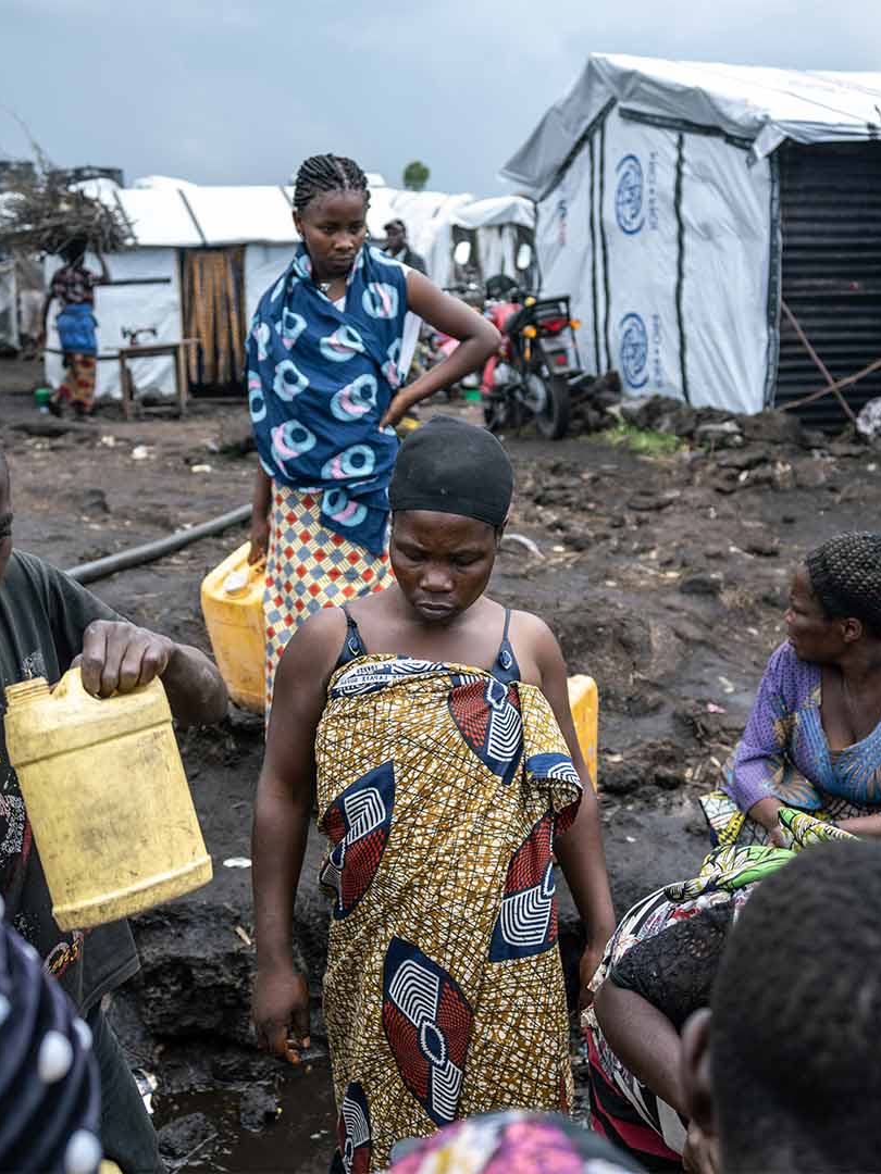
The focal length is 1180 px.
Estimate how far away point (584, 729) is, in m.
3.139
